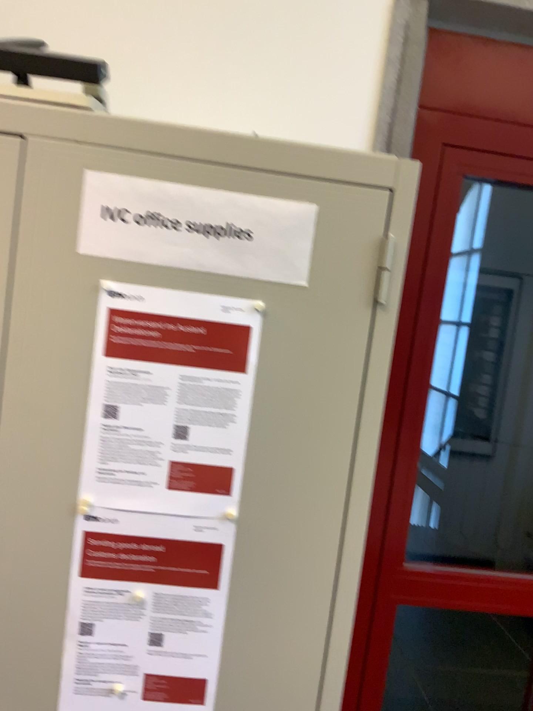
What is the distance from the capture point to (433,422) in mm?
4332

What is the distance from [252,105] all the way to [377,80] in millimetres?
277

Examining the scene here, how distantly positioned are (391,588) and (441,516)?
3463 mm

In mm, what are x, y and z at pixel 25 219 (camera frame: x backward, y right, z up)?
(-752, -305, 163)

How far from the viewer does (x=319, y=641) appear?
2.70 feet

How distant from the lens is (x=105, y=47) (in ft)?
4.09

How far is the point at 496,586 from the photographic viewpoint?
4.77 ft

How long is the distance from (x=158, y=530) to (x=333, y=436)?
266 mm

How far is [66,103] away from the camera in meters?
0.80

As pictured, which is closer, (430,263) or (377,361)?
(377,361)

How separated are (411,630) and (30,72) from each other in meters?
3.34

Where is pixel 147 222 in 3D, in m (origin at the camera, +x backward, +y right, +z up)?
(-0.76, -0.15, 0.16)

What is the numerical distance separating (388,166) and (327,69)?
0.62 m

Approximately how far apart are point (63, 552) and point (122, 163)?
514 mm

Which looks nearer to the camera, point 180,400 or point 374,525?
point 180,400

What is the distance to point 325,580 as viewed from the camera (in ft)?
2.66

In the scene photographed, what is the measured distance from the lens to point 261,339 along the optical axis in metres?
0.78

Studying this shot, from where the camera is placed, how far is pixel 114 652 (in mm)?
805

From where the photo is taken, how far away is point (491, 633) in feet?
10.9

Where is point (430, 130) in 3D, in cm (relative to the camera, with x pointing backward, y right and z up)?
(-137, 38, 50)
